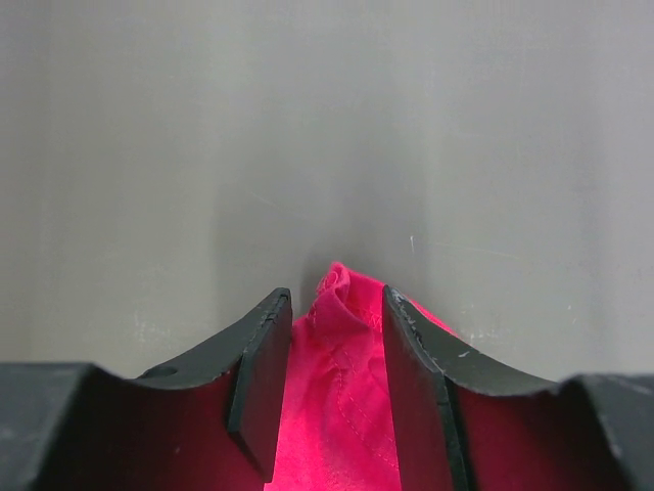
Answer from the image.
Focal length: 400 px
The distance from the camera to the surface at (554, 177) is 175 mm.
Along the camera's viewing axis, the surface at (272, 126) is 172 mm out.
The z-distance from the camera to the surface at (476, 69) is 177 mm.
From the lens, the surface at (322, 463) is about 149 mm away.
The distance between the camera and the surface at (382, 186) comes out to 171 mm.
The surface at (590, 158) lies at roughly 176 mm from the camera.
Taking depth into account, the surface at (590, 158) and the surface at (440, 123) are 69 mm apart.
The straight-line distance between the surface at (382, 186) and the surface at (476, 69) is 69 mm.
